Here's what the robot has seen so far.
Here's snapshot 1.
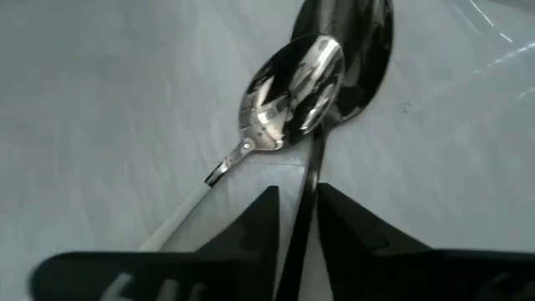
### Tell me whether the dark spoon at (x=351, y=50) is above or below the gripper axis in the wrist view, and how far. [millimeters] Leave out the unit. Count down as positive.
-56

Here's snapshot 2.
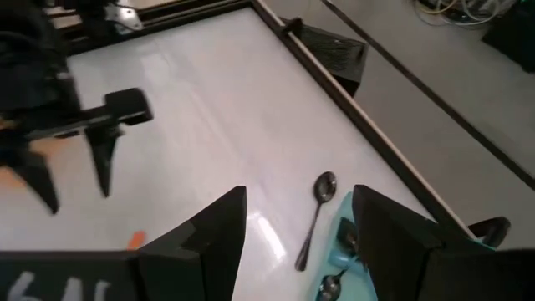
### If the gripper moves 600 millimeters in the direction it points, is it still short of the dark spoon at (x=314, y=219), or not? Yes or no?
no

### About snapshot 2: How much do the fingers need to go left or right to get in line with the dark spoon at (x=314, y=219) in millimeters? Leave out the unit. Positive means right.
61

